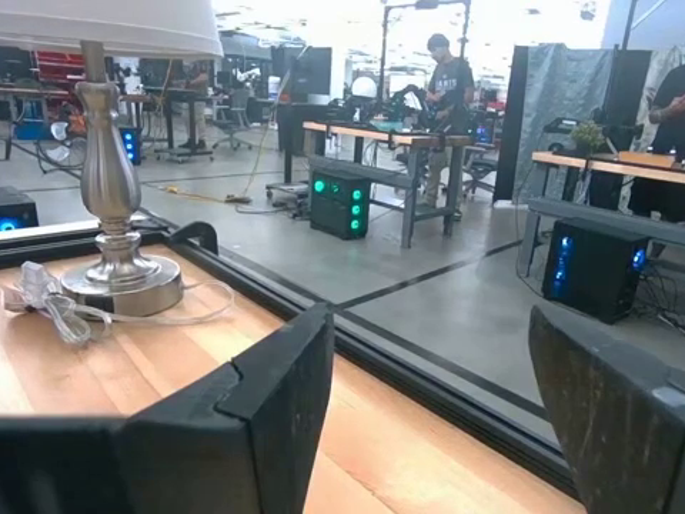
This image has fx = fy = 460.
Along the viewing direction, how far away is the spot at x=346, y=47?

4.68m

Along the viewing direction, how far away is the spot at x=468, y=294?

2.84m

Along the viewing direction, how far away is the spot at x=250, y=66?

5.19m

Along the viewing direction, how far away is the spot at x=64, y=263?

0.70m

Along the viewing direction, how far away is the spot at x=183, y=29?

0.51m

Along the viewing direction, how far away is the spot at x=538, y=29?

4.01m

